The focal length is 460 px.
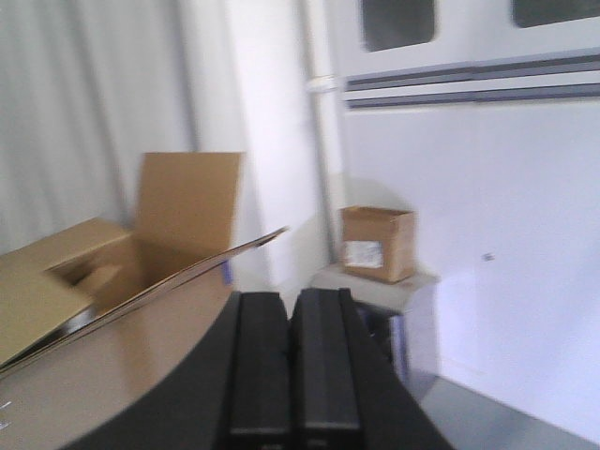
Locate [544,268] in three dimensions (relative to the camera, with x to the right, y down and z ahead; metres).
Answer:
(0.622, 0.157, 1.142)

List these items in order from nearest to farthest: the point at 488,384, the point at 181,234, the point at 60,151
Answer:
the point at 181,234 < the point at 60,151 < the point at 488,384

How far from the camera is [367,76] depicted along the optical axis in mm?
1353

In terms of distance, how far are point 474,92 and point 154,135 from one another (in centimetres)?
88.5

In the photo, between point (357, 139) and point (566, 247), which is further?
point (357, 139)

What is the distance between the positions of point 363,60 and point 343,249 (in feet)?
1.872

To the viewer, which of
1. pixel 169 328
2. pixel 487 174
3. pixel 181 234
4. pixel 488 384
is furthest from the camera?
pixel 488 384

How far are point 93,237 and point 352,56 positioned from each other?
88.7 cm

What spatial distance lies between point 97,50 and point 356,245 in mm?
909

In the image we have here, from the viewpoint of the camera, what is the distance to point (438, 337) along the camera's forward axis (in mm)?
1456

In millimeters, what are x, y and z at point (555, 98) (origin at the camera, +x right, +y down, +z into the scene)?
(573, -227, 1007)

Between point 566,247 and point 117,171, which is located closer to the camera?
point 566,247

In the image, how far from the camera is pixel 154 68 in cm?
134.6

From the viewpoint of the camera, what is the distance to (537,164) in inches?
42.46

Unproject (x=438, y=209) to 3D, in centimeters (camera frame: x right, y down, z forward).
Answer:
(42.2, 1.5, 131.8)

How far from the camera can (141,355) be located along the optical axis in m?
0.824

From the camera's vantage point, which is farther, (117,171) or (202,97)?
(202,97)

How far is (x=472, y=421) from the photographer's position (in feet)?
4.306

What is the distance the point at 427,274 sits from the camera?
1404 millimetres

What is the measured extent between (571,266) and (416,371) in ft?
1.754

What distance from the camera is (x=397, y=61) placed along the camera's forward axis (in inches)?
49.78

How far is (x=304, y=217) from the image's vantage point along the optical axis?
1.708 m
